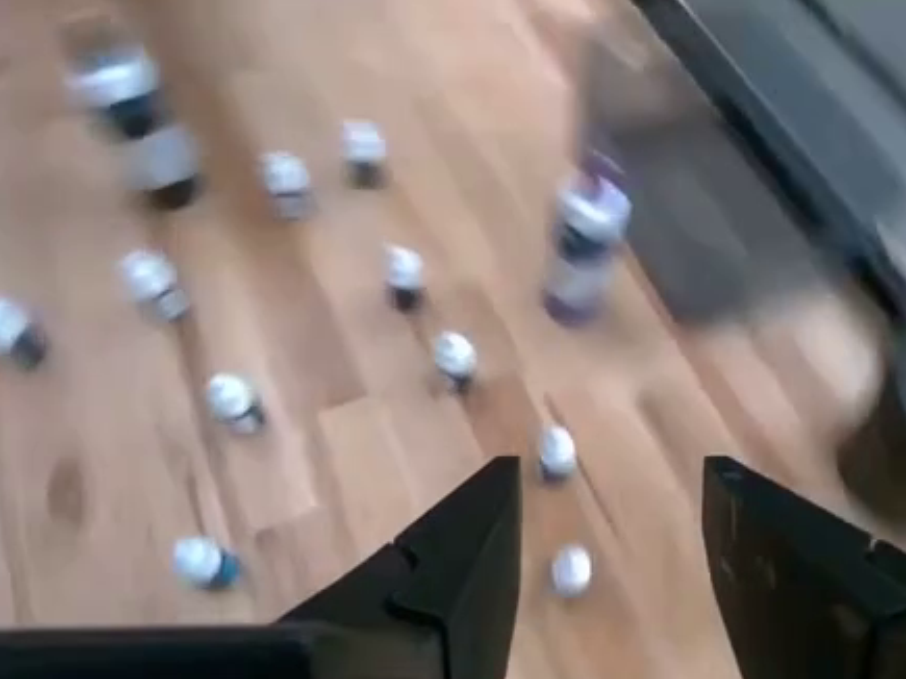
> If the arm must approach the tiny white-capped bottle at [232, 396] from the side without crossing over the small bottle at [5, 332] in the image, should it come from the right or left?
right
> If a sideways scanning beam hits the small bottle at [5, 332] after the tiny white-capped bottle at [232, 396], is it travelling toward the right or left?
left
